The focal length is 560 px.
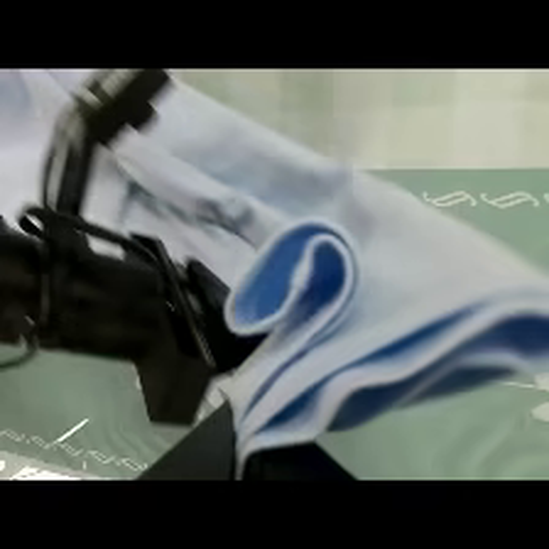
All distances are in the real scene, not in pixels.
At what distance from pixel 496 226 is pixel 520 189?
0.026m

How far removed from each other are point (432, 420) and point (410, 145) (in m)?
0.190

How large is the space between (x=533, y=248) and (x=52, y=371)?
1.375ft

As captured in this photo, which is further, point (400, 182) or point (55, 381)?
point (55, 381)

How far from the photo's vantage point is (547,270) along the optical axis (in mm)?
351

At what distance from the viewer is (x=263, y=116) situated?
0.415m

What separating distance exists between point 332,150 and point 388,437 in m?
0.211

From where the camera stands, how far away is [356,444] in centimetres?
42.1

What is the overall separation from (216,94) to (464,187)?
193 mm

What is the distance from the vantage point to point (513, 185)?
0.353m

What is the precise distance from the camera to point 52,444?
21.75 inches

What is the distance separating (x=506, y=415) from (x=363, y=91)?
0.779 ft

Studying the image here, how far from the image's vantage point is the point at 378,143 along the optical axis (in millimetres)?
385

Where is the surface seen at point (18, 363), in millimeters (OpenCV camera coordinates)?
(-218, 58, 556)

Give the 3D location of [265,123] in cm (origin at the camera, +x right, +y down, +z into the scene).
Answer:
(2.0, -13.4, 41.5)

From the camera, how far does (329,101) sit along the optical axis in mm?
394

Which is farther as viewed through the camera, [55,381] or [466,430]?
[55,381]

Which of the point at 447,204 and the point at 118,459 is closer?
the point at 447,204

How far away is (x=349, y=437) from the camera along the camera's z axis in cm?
42.3

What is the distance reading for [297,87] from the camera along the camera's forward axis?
401 mm

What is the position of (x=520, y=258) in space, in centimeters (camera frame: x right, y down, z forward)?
(17.9, -3.0, 35.8)
